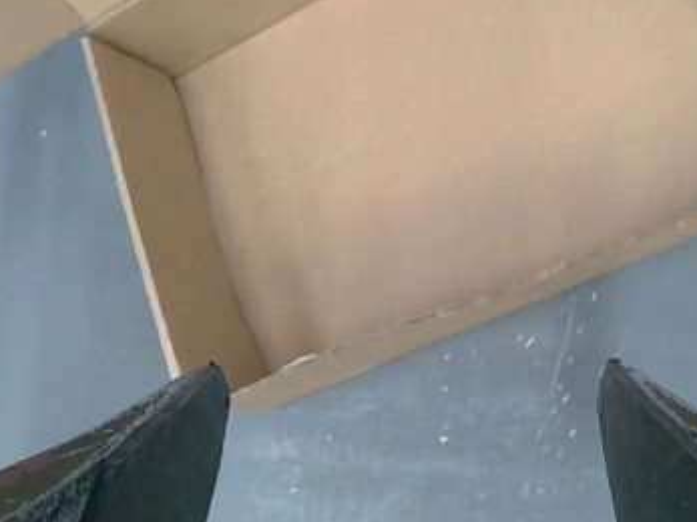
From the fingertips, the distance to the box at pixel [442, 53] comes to 245 mm.
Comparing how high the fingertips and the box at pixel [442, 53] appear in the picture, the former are lower.
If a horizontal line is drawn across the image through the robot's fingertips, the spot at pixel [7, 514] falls below it.
